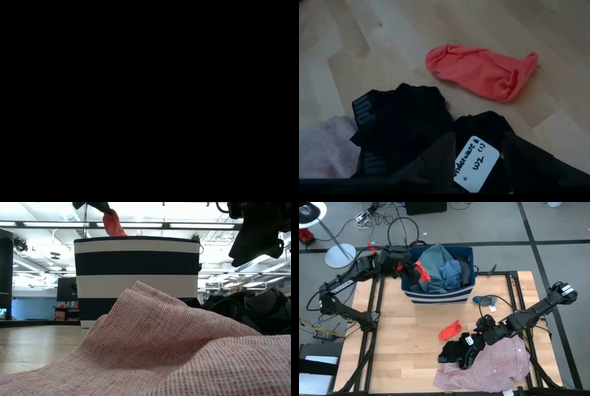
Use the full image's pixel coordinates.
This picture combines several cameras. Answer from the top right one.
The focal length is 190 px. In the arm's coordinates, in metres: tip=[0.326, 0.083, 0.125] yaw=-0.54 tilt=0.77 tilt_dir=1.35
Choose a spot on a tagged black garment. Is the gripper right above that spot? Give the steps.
Tagged black garment: pixel (403, 125)
Spot straight below the gripper: (498, 157)
Offset right in the picture: about -0.110 m
Offset up in the picture: about 0.037 m
Picture right, in the arm's axes = (cos(yaw), sin(yaw)) = (cos(-0.54), sin(-0.54)) = (0.858, -0.514)
Picture up, in the arm's axes = (-sin(yaw), cos(yaw)) = (0.514, 0.858)
Move = offset right * picture right + offset up * picture up = -0.110 * (0.858, -0.514) + 0.037 * (0.514, 0.858) = (-0.075, 0.088) m
New position = tip + move = (0.326, 0.083) + (-0.075, 0.088) = (0.251, 0.171) m
Length of the move = sqrt((-0.075)^2 + 0.088^2) = 0.116 m
Lined up (within 0.02 m)? 0.116 >= 0.02, so no
